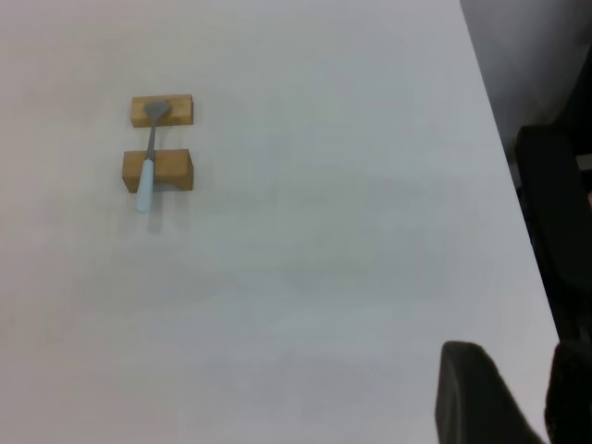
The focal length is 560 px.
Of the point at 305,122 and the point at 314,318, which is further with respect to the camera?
the point at 305,122

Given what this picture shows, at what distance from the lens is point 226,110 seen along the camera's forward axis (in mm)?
589

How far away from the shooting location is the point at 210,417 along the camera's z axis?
0.443 m

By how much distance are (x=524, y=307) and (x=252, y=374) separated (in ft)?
0.787

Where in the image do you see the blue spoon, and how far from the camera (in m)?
[148,157], 0.515 m

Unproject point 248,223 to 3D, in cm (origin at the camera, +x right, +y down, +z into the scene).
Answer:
(-4.0, -0.3, 52.6)

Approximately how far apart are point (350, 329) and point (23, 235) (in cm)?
30.7

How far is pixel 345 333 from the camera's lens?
47.6 cm

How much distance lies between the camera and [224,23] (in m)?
0.650

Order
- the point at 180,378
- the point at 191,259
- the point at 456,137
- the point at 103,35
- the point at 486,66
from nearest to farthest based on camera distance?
the point at 180,378 → the point at 191,259 → the point at 456,137 → the point at 103,35 → the point at 486,66

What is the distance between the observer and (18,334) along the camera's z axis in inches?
18.64

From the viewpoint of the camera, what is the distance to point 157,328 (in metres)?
0.477

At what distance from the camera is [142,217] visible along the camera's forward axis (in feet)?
1.731

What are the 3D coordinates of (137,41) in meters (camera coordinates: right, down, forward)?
(-0.172, -0.208, 0.634)

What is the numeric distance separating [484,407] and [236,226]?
1.442 feet

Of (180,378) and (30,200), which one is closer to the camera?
(180,378)

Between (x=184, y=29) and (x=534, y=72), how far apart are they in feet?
2.138

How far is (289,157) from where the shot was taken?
562 mm
